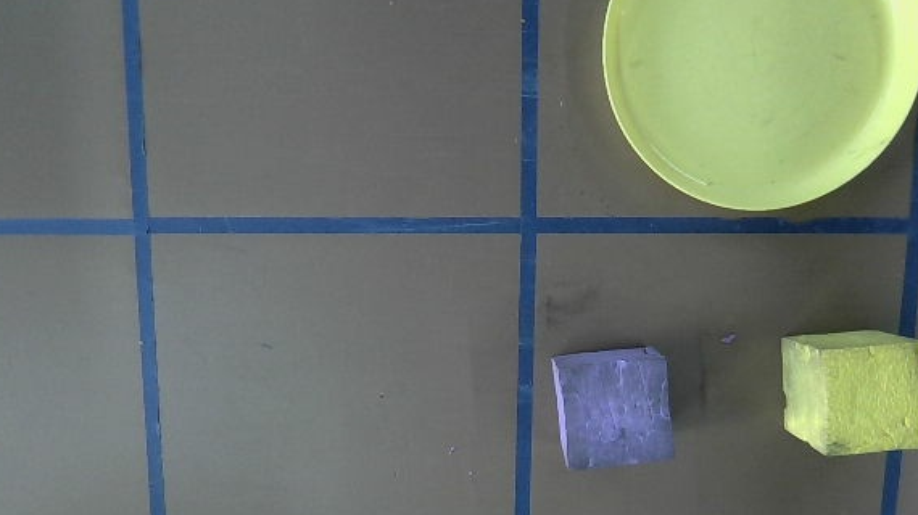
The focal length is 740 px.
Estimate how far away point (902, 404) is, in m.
0.409
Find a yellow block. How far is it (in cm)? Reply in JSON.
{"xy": [855, 385], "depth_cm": 40.9}
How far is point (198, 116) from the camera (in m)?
0.457
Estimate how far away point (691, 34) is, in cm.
43.8
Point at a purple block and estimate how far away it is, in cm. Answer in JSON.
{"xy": [612, 393], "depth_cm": 41.9}
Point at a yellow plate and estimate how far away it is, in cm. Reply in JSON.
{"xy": [759, 90], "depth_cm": 44.1}
